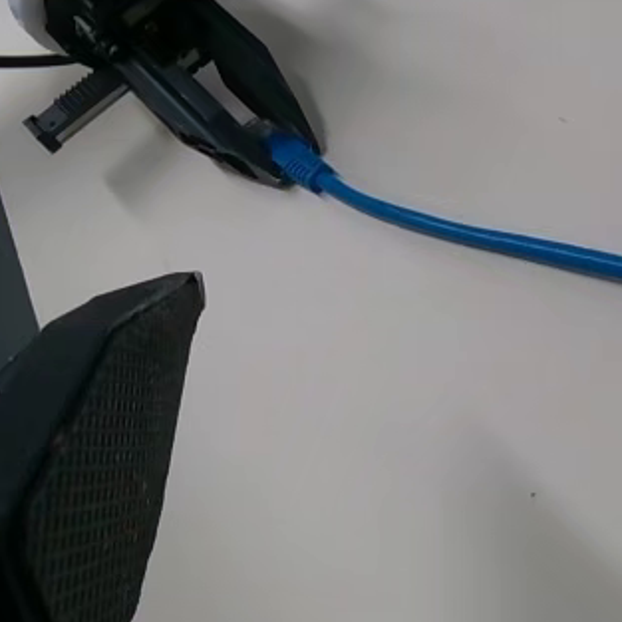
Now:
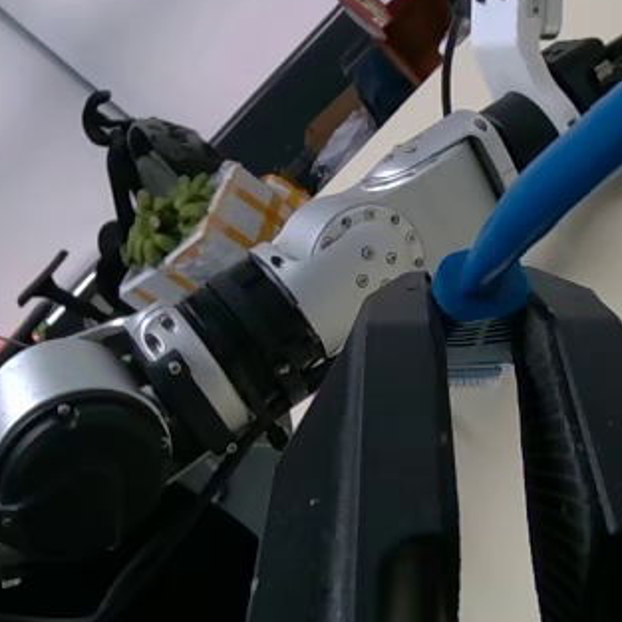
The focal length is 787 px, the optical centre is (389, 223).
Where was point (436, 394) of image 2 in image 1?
on the gripper
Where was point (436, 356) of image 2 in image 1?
on the gripper
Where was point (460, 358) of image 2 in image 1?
on the gripper
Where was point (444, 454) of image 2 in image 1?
on the gripper
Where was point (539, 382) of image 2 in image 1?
on the gripper
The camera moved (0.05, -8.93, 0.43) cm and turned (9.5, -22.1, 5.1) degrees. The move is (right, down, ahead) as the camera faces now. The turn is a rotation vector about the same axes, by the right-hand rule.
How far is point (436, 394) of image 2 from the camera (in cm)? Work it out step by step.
Same point in image 1: it moves with the camera, so can't triangulate
Estimated depth ≈ 6.9 cm
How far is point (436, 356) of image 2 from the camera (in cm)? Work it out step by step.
Same point in image 1: it moves with the camera, so can't triangulate
Estimated depth ≈ 7.5 cm
